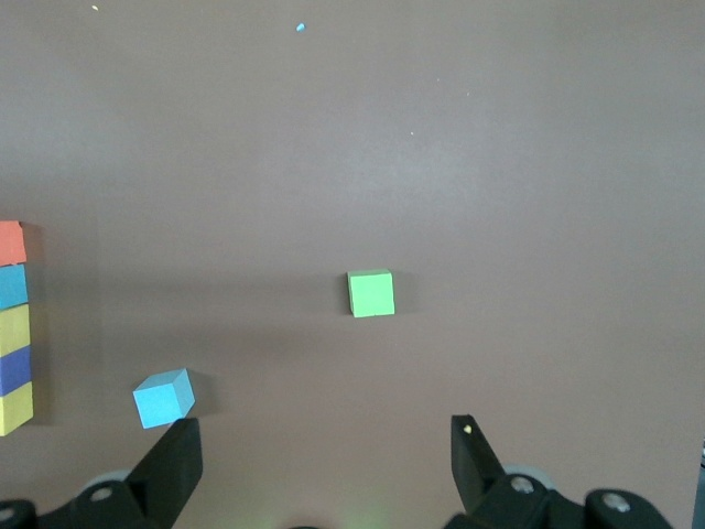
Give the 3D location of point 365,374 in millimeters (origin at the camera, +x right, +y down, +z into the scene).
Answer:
(16, 172, 680)

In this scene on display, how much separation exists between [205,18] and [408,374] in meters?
0.612

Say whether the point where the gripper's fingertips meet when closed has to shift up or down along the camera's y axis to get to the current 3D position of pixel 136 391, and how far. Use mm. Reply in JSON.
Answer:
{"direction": "down", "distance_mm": 120}

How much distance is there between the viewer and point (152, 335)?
25.98 inches

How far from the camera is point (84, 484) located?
0.685 metres

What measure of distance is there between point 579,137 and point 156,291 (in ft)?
2.261

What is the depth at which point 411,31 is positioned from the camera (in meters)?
0.617

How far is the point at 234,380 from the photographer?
0.674m

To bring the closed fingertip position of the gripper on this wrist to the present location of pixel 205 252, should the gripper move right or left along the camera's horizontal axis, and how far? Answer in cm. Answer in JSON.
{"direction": "left", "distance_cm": 21.7}

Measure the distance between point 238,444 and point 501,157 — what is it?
0.615 meters

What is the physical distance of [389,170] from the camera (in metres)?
0.642

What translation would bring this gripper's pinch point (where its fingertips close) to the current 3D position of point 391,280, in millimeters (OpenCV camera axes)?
(62, -40, 441)

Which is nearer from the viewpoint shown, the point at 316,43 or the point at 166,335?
the point at 316,43

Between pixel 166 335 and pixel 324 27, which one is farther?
pixel 166 335

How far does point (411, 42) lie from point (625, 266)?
481 millimetres

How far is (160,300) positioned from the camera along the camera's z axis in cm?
65.4

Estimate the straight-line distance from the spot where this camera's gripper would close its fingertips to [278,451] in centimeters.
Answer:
59.2

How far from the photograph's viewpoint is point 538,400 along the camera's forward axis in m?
0.698

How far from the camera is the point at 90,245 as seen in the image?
0.639 meters

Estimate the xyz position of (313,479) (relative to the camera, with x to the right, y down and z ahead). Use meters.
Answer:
(-0.069, 0.353, 0.700)

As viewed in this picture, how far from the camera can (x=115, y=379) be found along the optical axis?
2.185 feet

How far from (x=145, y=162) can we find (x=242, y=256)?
0.197 metres

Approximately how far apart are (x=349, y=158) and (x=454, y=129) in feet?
0.534

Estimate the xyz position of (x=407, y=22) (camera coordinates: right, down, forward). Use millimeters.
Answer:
(75, -354, 615)
